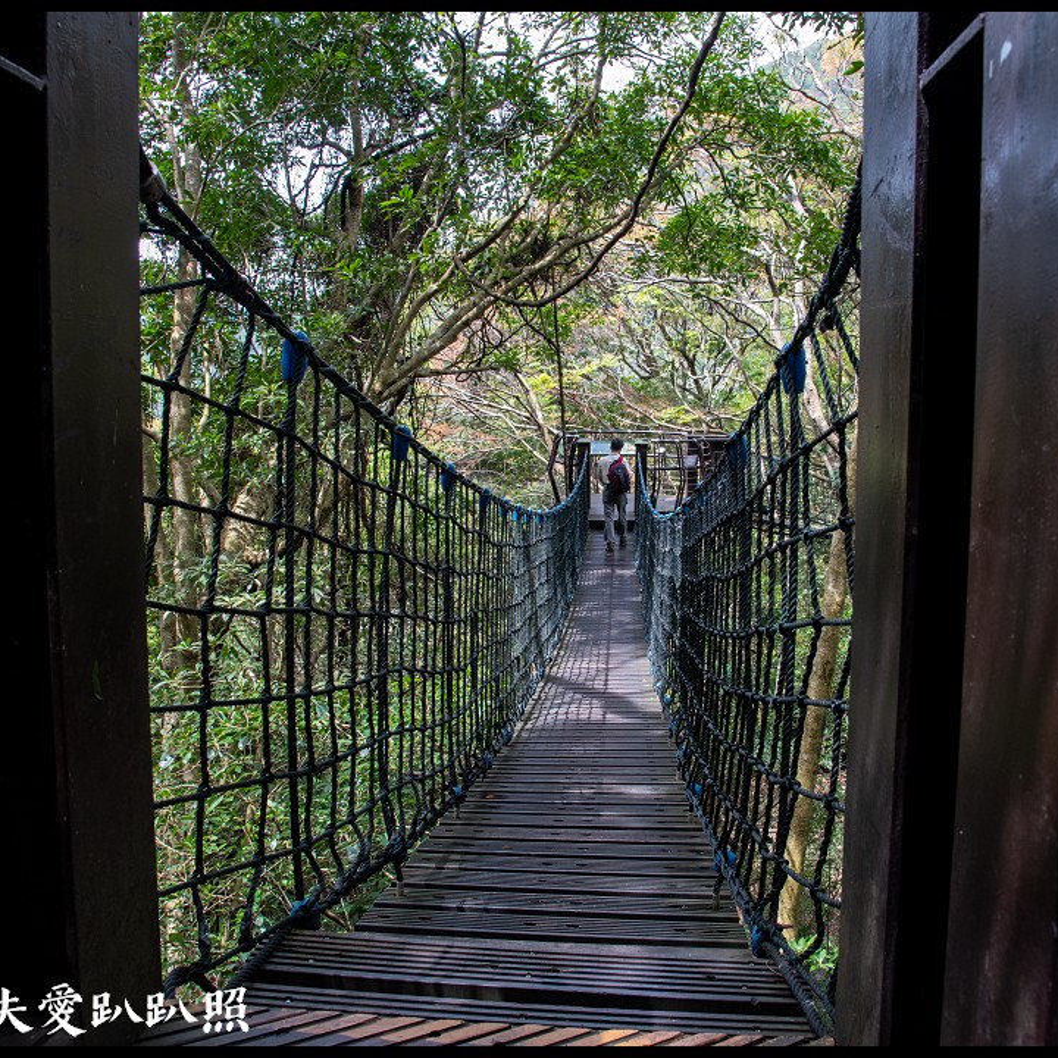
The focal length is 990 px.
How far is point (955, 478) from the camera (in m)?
1.650
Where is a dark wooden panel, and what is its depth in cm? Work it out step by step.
Position in the image: (1029, 523)
Edge pixels: (1005, 1036), (1051, 12)
Size in pixels = √((1051 − 1005)² + (1036 − 12)²) = 1025 px
Physical size ≈ 144.1 cm
Depth = focal length × physical size ÷ size in pixels = 990 × 144.1 ÷ 1025 = 139.2 cm
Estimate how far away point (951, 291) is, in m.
1.649
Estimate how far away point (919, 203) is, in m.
1.652
